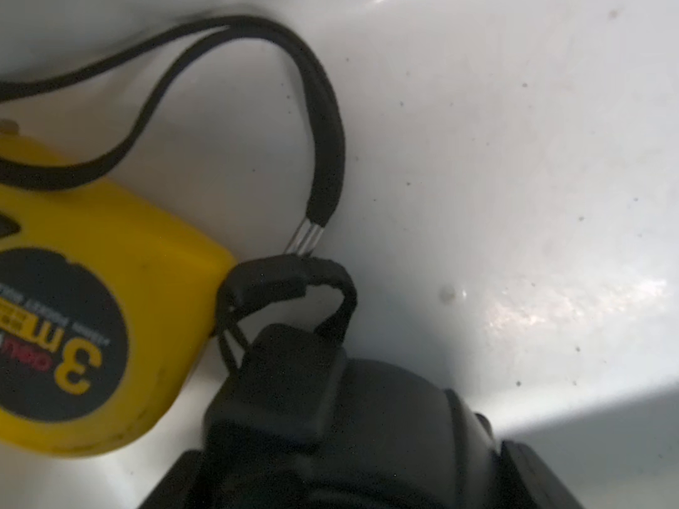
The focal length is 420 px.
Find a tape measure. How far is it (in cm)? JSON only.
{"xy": [71, 296], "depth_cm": 8.0}
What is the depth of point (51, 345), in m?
0.082
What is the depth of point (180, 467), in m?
0.084
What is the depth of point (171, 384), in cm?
8.4
